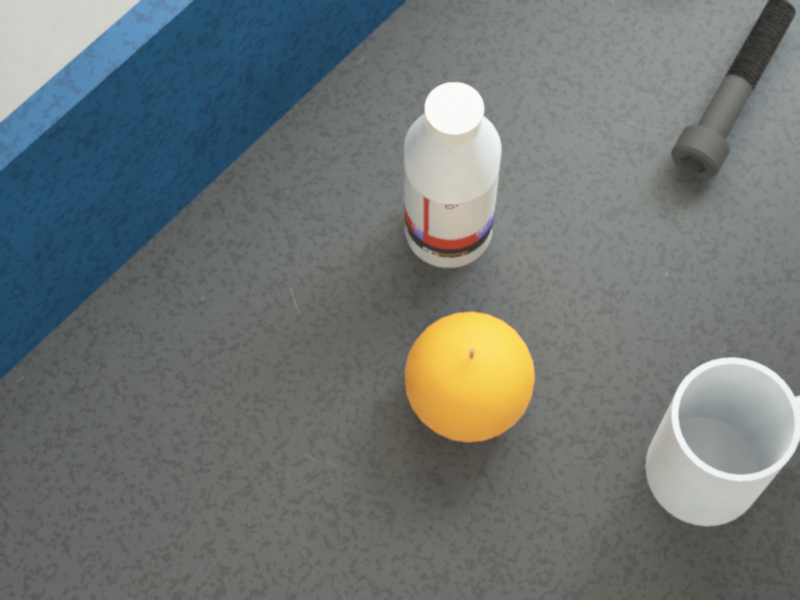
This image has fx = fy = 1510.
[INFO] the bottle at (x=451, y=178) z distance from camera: 80.4 cm
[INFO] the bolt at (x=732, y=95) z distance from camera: 91.8 cm
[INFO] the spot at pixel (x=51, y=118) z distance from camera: 74.1 cm
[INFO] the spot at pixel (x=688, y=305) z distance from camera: 89.4 cm
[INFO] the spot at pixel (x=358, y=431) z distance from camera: 86.7 cm
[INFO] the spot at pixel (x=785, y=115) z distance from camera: 94.1 cm
